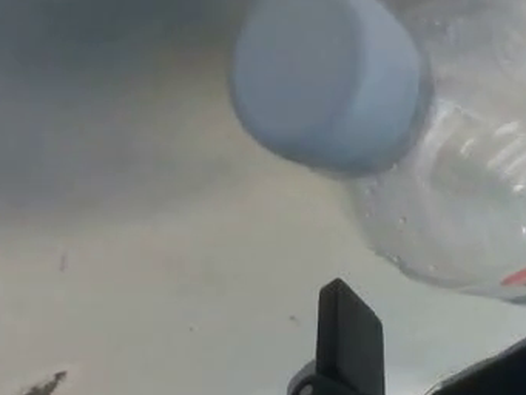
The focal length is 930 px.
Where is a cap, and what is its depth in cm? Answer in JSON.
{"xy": [329, 65], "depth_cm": 15.7}
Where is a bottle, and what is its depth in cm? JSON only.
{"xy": [489, 165], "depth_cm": 19.2}
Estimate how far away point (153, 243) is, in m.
0.288
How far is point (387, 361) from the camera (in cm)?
58.9
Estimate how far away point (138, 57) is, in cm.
19.7
